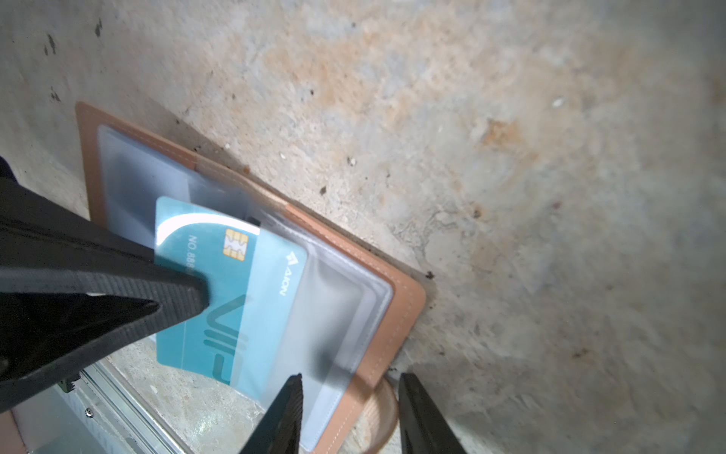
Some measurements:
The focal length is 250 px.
required lateral move for the teal credit card located at x=250, y=265	left
the card holder located at x=359, y=303 offset from gripper (L/R) (mm; count right as positive)	4
